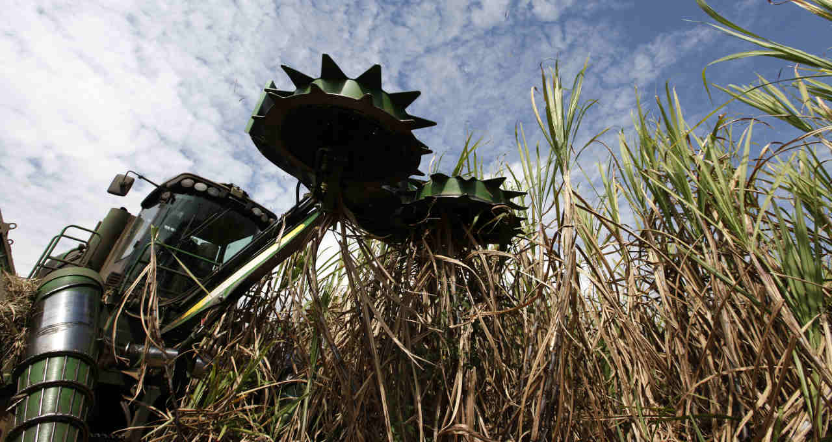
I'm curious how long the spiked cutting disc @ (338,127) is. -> 4 feet
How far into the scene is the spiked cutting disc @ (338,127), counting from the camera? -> 12 feet
